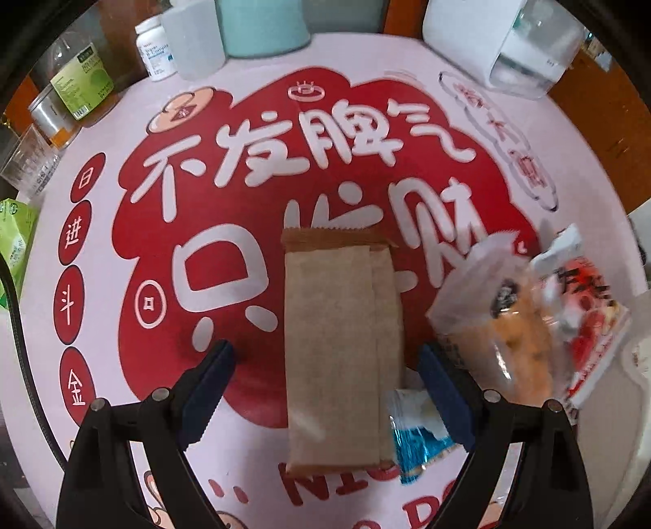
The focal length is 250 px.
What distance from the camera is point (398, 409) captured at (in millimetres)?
100

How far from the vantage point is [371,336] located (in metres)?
0.113

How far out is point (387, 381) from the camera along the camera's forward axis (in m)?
0.106

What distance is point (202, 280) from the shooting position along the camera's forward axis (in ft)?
0.437

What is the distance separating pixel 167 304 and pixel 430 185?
0.628ft

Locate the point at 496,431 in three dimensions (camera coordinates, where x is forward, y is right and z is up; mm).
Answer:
(51, 53, -47)

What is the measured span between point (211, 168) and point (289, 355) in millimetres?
140

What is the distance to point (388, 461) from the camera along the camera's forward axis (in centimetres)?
9.4

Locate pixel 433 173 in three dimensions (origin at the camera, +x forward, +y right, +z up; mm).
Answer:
(164, 83, 77)

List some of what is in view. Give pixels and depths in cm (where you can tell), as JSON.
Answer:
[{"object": "blue foil snack", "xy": [419, 439], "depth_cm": 9.2}, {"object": "teal container", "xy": [260, 24]}, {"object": "clear measuring cup", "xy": [29, 162]}, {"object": "red-white packet", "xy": [586, 325]}, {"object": "green carton", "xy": [14, 240]}, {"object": "brown paper snack packet", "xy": [339, 346], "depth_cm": 11.2}]

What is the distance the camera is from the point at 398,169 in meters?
0.163

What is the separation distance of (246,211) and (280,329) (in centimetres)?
7.5

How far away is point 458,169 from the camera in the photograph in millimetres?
168

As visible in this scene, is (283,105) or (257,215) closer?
(257,215)

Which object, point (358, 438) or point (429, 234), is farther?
point (429, 234)

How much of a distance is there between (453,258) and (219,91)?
264mm

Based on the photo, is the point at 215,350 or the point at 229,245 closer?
the point at 215,350

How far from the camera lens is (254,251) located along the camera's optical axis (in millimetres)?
140
